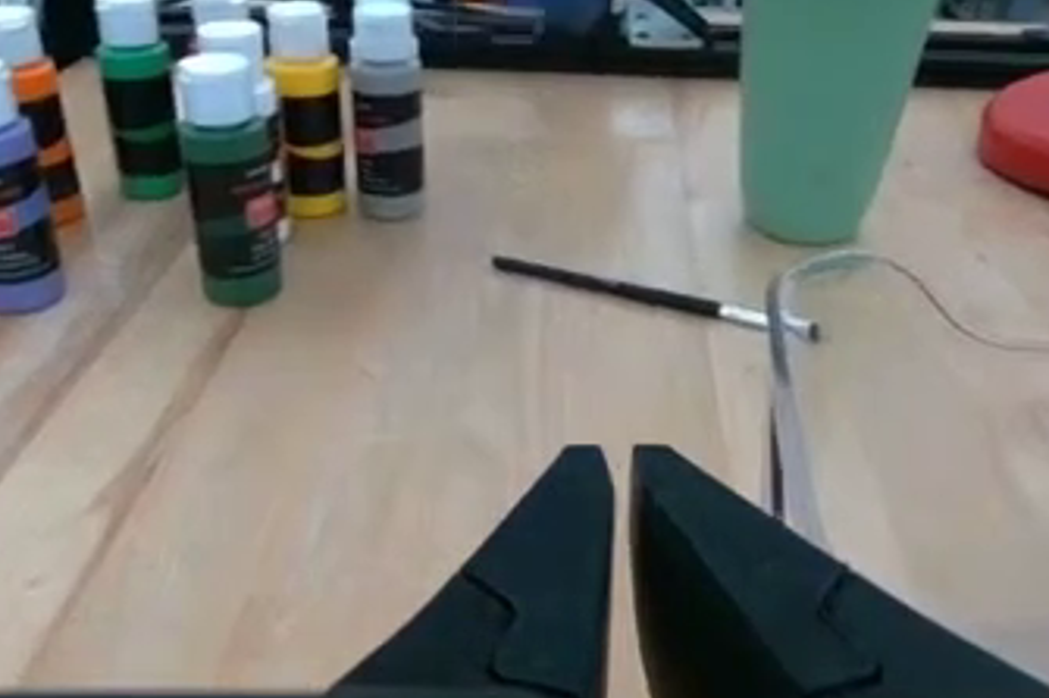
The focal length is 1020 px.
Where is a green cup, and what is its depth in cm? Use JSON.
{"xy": [837, 29], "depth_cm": 42.5}
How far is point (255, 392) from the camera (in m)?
0.376
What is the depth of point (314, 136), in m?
0.482
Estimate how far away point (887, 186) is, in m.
0.546
